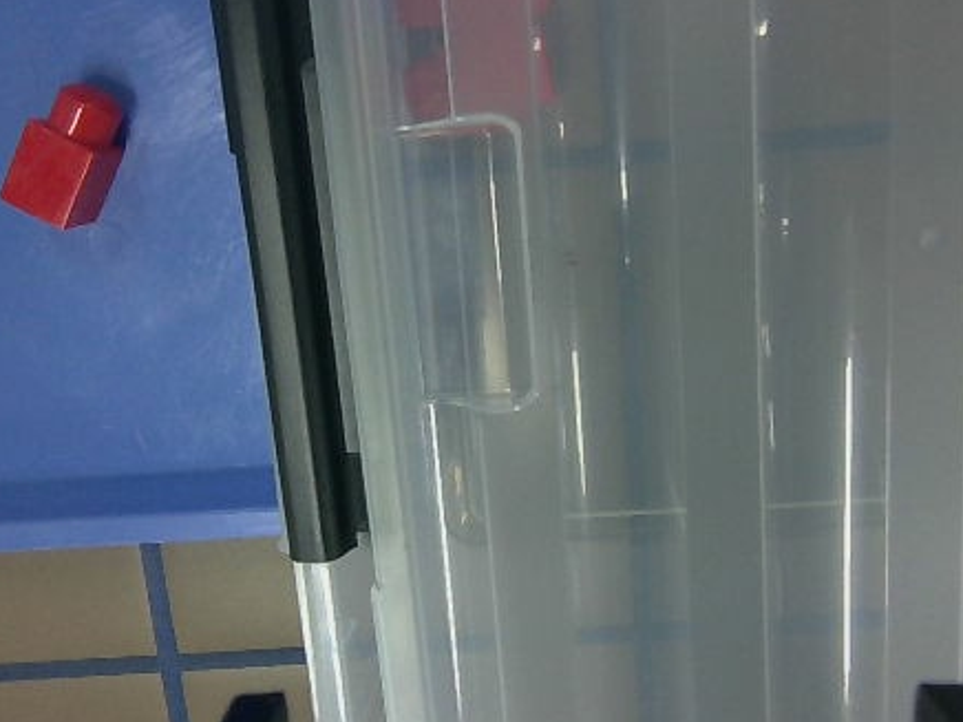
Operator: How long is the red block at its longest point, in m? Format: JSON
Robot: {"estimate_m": 0.061}
